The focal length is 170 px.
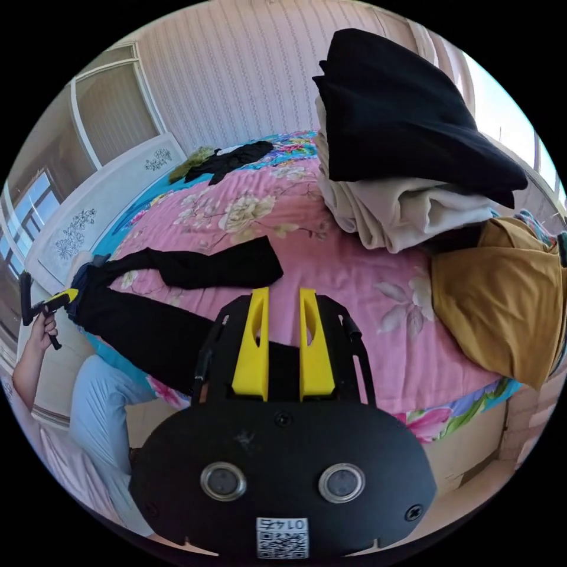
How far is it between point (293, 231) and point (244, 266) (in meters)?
0.13

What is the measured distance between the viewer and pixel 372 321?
0.22 m

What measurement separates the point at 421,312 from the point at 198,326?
1.238 feet

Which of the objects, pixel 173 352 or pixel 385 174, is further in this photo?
pixel 173 352

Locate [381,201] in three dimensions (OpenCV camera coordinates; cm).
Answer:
(10.7, -9.7, 14.9)

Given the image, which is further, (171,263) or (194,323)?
(171,263)

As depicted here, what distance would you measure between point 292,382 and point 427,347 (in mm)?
207

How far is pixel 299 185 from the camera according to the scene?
472 mm

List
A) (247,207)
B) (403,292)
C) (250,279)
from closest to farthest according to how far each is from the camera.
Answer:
(403,292), (250,279), (247,207)

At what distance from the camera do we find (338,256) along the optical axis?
29.4cm

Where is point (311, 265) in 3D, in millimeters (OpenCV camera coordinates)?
(48, -44, 294)

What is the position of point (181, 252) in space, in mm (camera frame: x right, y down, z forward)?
(-275, -99, 386)

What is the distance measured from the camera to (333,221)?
343 mm

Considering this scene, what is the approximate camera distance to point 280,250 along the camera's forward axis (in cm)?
32.6

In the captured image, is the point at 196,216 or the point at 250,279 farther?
the point at 196,216

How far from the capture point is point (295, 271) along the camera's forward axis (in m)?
0.29

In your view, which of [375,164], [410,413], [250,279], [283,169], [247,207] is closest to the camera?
[375,164]

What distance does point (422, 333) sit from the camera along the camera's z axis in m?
0.20

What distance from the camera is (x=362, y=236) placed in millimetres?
233

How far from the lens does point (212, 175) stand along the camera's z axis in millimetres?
759

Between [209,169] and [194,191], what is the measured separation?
309 millimetres

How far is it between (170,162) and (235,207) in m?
1.76

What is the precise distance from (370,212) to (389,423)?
0.792ft
